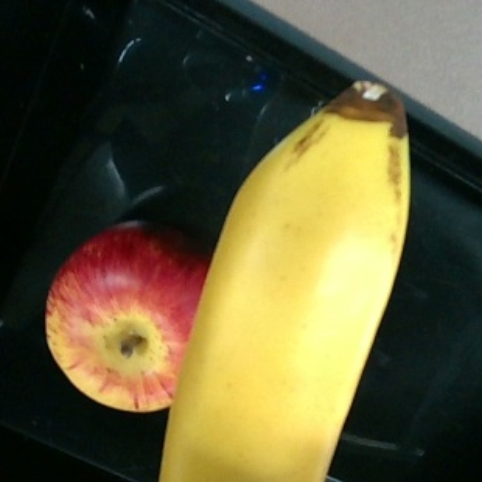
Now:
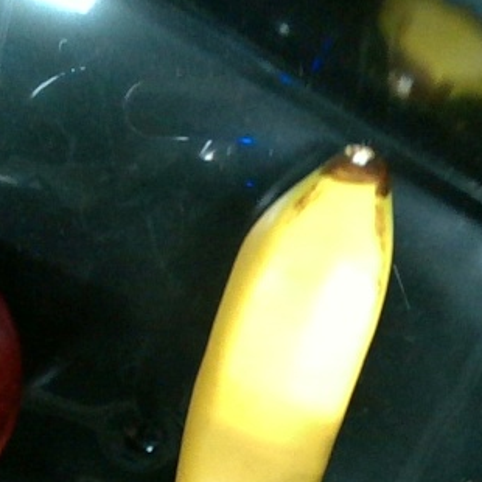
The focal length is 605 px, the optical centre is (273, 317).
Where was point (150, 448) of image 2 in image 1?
hidden
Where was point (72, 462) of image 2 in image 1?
hidden
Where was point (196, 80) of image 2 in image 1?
hidden
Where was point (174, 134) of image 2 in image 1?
hidden
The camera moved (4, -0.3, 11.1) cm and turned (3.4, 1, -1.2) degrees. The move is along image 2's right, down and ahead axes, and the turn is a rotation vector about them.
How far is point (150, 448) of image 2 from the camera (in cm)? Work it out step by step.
Same point in image 1: hidden, so can't triangulate
Depth ≈ 18.0 cm
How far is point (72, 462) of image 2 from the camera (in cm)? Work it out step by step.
Same point in image 1: hidden, so can't triangulate
Depth ≈ 18.1 cm
